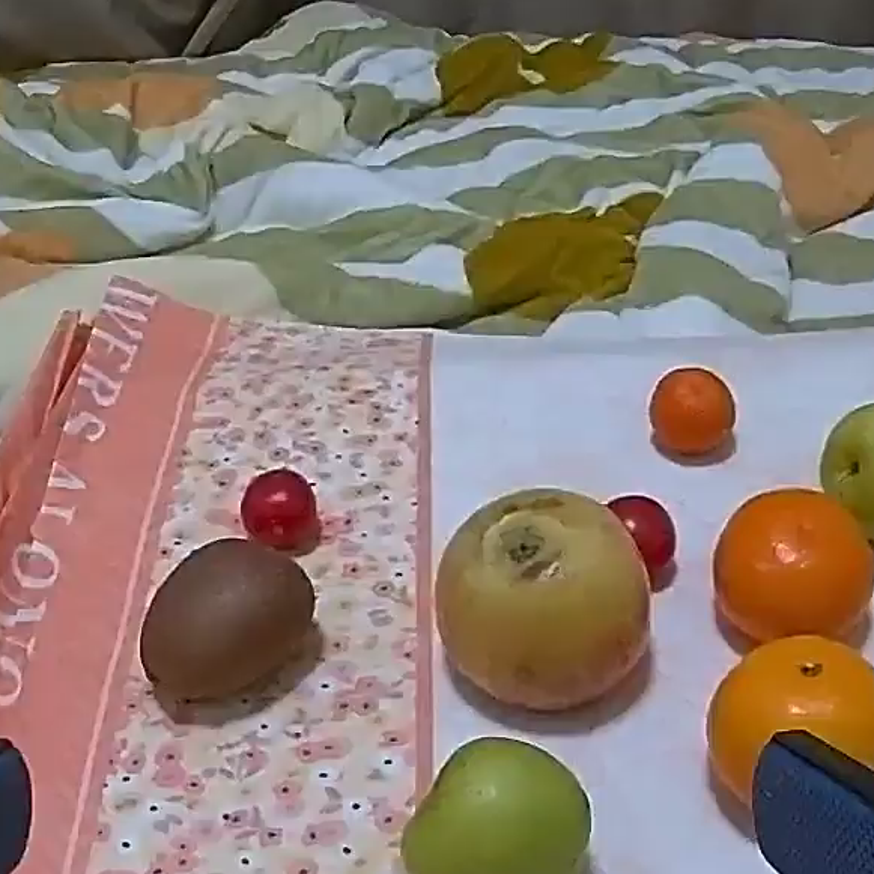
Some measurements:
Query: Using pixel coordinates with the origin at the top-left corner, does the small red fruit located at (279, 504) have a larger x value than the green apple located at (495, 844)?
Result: no
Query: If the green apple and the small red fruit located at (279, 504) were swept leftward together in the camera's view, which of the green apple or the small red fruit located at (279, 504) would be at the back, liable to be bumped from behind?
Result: the green apple
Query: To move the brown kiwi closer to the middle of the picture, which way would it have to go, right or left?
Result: right
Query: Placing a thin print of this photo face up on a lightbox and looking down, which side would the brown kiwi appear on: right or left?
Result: left
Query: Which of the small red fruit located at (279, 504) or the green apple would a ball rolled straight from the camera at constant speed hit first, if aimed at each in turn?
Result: the green apple
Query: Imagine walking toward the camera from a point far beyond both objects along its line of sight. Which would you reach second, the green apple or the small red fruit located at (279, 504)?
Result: the green apple
